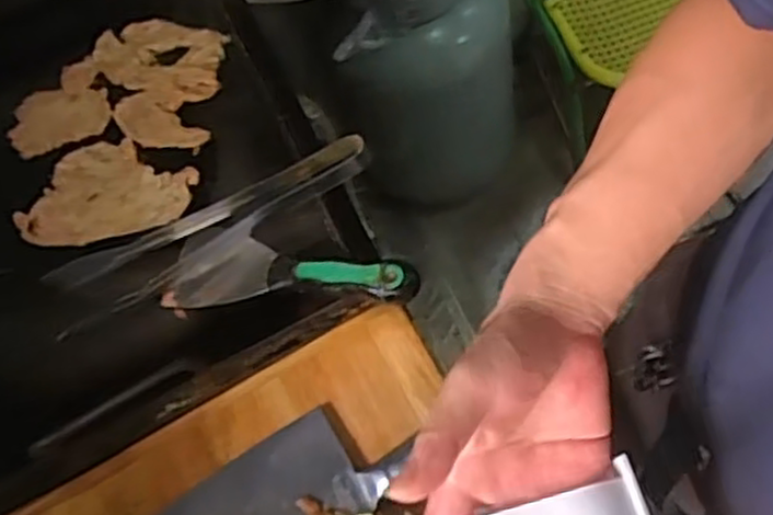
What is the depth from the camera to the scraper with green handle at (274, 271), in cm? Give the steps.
Opposite edges: (164, 291), (419, 276)
Real size across the view: about 20.5 cm
Size in the image = sqrt((419 - 164)^2 + (291 - 276)^2) = 255 px
Focal length: about 790 px
Distance from the camera = focal length * real size / size in the image = 790 * 20.5 / 255 = 63.5 cm
